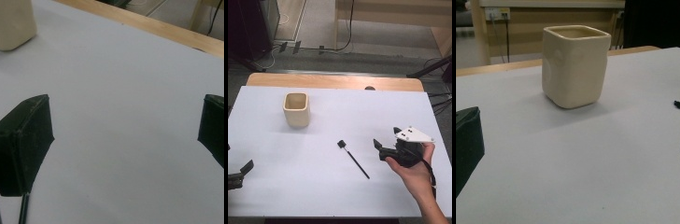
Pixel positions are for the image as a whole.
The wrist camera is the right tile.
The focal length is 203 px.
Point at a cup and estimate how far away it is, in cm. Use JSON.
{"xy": [576, 65], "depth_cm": 26.9}
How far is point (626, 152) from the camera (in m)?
0.241
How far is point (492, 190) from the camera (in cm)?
18.8
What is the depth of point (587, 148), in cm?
24.3
